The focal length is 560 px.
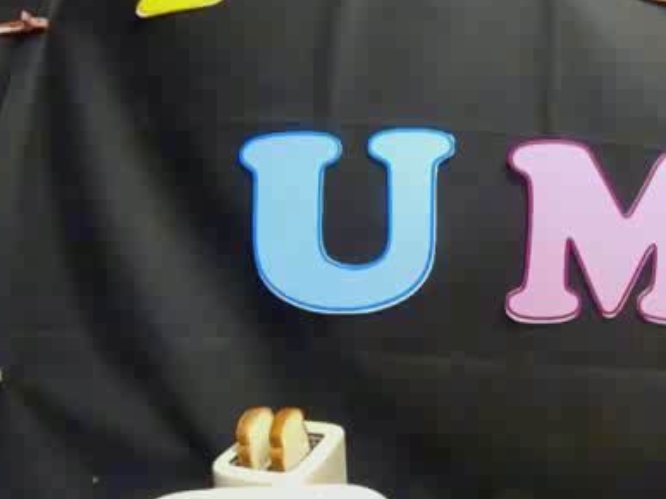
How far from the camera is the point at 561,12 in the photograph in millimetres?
772

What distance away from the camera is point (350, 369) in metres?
0.823

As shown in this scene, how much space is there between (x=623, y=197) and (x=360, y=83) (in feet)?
1.512

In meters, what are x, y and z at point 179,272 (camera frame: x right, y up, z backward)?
(-0.258, -0.038, -0.897)

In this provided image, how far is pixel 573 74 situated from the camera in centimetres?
76.8

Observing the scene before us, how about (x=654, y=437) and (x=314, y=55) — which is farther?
(x=314, y=55)

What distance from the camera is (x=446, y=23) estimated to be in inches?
32.56

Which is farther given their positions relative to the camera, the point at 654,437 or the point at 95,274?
the point at 95,274

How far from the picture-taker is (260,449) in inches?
25.68

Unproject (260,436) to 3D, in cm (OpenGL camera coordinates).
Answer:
(-10.0, -26.4, -66.1)

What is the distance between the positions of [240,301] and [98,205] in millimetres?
328

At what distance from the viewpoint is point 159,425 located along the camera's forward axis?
34.64 inches

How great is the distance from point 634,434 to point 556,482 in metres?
0.152

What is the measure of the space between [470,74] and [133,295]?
67.6 centimetres

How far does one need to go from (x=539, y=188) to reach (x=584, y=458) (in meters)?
0.484

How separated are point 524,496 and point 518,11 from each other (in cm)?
89.5

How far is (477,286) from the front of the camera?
31.24 inches

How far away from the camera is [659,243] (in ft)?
2.387

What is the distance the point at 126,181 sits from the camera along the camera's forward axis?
916mm

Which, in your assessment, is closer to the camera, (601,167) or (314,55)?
(601,167)

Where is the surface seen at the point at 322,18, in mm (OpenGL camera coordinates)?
(-37, 455, -882)
